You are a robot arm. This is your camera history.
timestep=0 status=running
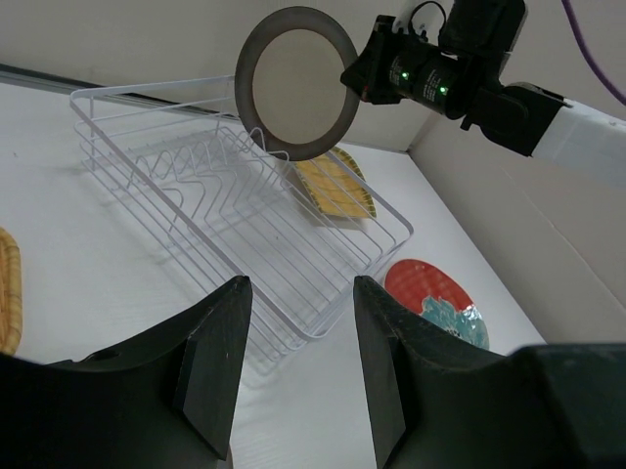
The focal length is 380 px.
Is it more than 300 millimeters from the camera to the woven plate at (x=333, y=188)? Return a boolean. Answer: True
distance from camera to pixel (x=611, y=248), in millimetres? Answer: 722 millimeters
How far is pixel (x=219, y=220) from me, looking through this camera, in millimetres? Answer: 567 millimeters
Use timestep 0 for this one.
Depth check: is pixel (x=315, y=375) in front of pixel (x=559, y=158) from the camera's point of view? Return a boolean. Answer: False
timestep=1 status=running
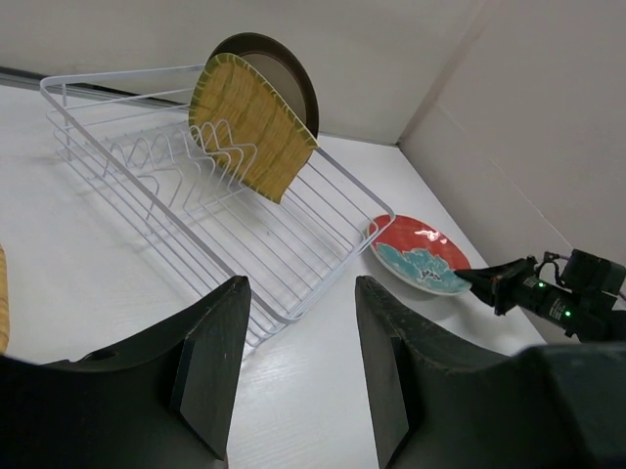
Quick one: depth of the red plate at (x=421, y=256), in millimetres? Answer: 710 millimeters
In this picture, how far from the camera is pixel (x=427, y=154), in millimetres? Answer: 1030 millimeters
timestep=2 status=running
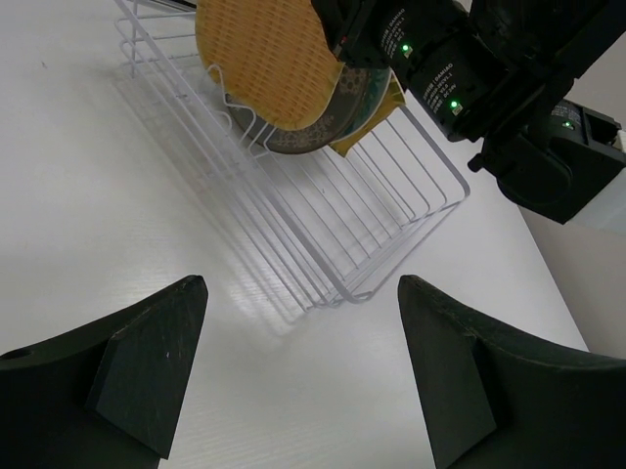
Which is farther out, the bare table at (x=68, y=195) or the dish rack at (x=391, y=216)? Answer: The dish rack
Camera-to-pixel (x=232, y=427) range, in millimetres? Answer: 347 millimeters
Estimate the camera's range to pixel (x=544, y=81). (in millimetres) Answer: 220 millimeters
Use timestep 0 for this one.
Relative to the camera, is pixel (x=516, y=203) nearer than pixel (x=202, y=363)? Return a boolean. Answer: False
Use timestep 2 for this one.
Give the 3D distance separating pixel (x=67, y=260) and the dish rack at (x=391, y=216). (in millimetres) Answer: 429 millimeters
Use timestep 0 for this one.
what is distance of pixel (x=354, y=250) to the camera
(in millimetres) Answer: 670 millimeters
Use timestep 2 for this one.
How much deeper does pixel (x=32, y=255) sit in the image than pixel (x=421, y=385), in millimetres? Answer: 202 millimeters
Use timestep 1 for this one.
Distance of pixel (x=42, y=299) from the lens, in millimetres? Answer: 381 millimeters
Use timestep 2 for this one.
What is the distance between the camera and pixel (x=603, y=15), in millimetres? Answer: 198 millimeters
